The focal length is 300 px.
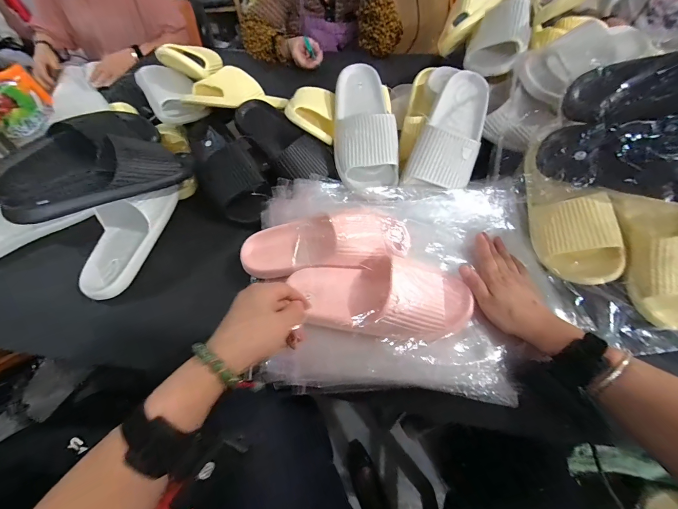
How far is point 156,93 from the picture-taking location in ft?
1.974

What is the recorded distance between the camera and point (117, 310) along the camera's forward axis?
52.0cm

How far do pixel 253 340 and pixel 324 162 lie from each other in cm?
35.6

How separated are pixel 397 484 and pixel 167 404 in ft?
3.150

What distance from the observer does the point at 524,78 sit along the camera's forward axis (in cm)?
49.9

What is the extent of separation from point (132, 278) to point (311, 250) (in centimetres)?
30.1

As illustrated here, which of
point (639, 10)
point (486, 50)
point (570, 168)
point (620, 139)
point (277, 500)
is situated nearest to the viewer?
point (277, 500)

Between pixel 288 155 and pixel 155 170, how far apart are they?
0.729 ft

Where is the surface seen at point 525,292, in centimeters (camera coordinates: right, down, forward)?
(25.2, 5.2, 40.1)

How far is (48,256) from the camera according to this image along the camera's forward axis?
0.629 meters

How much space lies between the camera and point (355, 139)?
51.0 cm

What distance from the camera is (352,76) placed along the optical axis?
22.10 inches

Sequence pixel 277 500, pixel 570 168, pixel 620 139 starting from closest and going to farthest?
pixel 277 500, pixel 620 139, pixel 570 168

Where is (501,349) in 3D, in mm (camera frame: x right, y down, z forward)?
(208, 122, 380)

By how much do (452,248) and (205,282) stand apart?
0.485 meters

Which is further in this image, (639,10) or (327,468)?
(639,10)

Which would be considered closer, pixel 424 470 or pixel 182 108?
pixel 182 108

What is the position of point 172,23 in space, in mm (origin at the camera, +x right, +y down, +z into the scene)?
(-609, -843, 1086)

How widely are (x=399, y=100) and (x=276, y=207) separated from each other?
14.57 inches

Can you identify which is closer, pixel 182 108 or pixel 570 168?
pixel 570 168

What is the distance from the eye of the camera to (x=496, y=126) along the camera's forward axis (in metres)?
0.535

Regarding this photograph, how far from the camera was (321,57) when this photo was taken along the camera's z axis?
81.9 centimetres

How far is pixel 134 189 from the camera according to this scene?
0.484 metres
